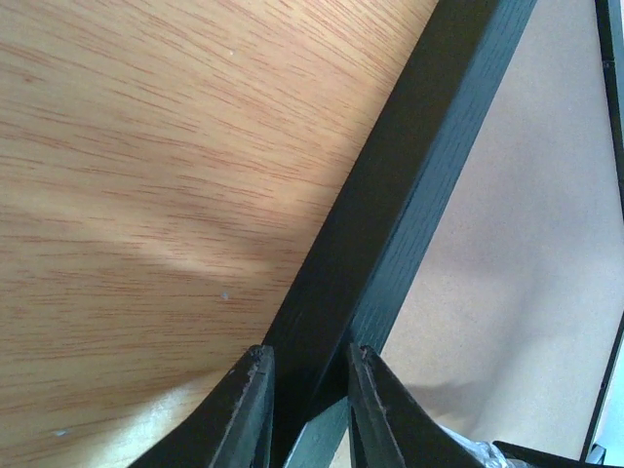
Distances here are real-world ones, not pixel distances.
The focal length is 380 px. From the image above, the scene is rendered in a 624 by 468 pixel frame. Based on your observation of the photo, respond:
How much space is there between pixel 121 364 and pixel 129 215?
0.108 feet

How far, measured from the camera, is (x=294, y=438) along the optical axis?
0.301 ft

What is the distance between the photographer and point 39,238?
0.069 meters

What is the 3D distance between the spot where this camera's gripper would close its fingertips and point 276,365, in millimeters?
12

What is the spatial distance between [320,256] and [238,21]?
2.50 inches

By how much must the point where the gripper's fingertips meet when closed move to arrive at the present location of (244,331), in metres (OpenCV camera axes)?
(-0.018, -0.006, 0.008)

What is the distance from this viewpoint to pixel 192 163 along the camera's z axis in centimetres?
8.6

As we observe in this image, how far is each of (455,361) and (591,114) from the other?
0.631ft

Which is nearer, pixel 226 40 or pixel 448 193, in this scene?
pixel 226 40

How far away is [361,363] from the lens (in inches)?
3.19

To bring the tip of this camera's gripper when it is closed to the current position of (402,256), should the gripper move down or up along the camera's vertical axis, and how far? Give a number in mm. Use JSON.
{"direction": "up", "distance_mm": 27}

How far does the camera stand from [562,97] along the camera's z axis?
20.8 centimetres

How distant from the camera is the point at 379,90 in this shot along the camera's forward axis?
12.3 cm

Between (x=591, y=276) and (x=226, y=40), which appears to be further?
(x=591, y=276)

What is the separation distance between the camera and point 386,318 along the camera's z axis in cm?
10.8

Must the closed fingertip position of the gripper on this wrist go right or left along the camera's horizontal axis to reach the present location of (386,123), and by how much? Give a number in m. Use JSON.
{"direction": "right", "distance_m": 0.024}

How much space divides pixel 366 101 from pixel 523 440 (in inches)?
10.55

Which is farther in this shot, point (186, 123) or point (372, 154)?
point (372, 154)

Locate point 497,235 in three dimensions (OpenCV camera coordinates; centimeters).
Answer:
(9.2, 0.2, 18.4)

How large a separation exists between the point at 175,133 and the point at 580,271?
1.072 ft

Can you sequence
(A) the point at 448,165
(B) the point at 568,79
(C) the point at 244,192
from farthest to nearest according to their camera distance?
(B) the point at 568,79 > (A) the point at 448,165 > (C) the point at 244,192

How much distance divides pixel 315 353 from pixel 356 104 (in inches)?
2.90

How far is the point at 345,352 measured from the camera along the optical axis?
9.8 cm

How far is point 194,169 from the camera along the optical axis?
0.284ft

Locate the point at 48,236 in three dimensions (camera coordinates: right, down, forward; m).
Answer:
(-0.048, 0.001, 0.070)

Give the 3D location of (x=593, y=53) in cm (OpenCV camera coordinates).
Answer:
(17.0, -10.7, 22.7)

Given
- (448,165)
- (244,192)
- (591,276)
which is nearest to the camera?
(244,192)
